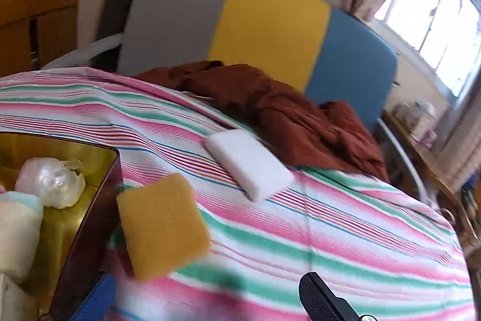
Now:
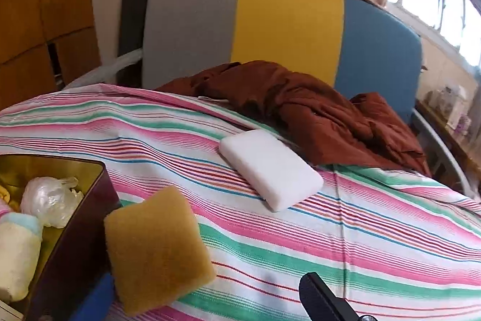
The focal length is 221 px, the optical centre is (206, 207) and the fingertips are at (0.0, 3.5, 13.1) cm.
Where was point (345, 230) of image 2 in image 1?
[310, 221]
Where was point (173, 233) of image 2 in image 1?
[179, 214]
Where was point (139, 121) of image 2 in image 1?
[128, 110]
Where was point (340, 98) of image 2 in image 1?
[313, 108]
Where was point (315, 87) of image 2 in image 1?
[293, 97]
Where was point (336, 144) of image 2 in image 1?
[307, 148]
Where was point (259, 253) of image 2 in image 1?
[242, 234]
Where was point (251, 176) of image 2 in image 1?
[233, 169]
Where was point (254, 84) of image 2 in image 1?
[237, 87]
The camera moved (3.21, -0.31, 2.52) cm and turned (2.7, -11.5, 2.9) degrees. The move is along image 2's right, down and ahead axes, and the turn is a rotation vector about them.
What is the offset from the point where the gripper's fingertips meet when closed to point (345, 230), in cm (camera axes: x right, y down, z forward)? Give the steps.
In image 1: (310, 221)
Lens distortion: too large to triangulate
Depth by eye ≈ 17.0 cm
Right of the camera ≈ 12.6 cm
Down from the camera ≈ 2.0 cm
From the fingertips = (right, down, depth) - fingertips = (12.6, 2.0, 17.0) - (0.0, 3.5, 13.1) = (12.6, -1.5, 3.9) cm
If I closed now, would that point be between the fingertips? no
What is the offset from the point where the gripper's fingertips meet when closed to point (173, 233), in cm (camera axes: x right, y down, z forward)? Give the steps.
In image 1: (179, 214)
Lens distortion: small
Without the rotation = (179, 214) rotated by (-2.7, 11.5, -2.9) degrees = (224, 225)
Disparity in x = 224 - 173 = 51 px
Pixels from centre = 224 - 206 = 18 px
Depth = (focal length * move right - pixels from centre * move ahead) / disparity = (221 * 3.21 - 18 * 2.52) / 51 = (709.41 - 45.36) / 51 = 664.05 / 51 = 13.0 cm
Right of the camera = (x - centre x) * depth / focal length = (173 - 206) * 13.0 / 221 = -1.9 cm
Down from the camera = (y - centre y) * depth / focal length = (233 - 207) * 13.0 / 221 = 1.5 cm
From the fingertips = (right, down, depth) - fingertips = (-1.9, 1.5, 13.0) - (0.0, 3.5, 13.1) = (-1.9, -2.0, -0.1) cm
If I closed now, would that point be between the fingertips? no
